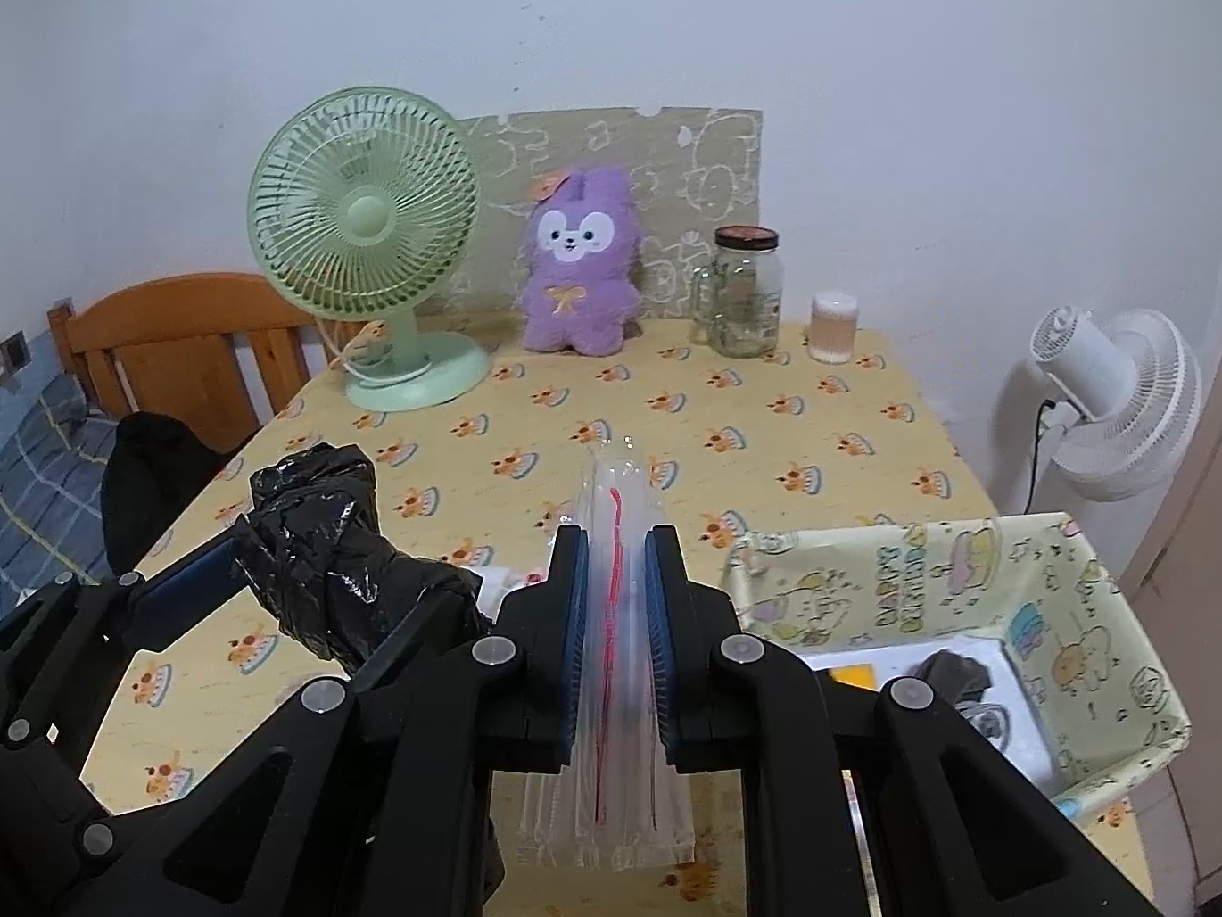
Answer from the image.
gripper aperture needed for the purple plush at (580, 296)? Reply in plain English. 118 millimeters or so.
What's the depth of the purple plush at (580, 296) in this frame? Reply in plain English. Somewhere near 605 millimeters.
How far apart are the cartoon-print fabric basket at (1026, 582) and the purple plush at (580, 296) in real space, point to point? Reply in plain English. Looks like 509 millimeters.
